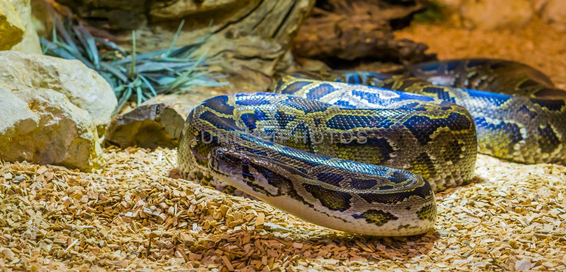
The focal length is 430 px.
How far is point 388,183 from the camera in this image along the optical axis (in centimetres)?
423

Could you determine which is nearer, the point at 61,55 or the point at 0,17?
the point at 0,17

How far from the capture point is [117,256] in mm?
3578

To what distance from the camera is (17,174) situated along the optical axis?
14.4ft

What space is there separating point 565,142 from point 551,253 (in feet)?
11.9

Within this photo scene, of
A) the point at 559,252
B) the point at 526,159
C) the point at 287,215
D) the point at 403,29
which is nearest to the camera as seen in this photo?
the point at 559,252

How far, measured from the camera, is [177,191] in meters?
4.52

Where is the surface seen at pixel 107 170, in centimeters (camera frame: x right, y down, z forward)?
(-217, 43, 536)

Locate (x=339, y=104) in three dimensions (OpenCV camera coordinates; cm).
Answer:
(83, -47, 635)

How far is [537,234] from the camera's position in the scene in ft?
13.7

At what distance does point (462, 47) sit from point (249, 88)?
24.8ft

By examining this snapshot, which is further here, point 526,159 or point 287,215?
point 526,159

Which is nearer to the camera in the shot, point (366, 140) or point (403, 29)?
point (366, 140)

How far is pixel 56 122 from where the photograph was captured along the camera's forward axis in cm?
480

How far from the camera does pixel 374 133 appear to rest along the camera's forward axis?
17.0 feet

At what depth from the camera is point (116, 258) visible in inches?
140

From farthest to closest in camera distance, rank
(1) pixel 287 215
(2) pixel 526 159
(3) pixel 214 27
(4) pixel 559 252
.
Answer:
(3) pixel 214 27, (2) pixel 526 159, (1) pixel 287 215, (4) pixel 559 252

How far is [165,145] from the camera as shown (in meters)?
6.39

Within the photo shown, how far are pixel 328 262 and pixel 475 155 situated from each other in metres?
3.10

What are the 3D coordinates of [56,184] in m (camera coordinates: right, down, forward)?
(-2.32, 0.50, 4.45)

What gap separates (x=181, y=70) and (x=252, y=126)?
10.7 feet

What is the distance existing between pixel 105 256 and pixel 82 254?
19 cm

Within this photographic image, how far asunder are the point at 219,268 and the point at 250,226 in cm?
69
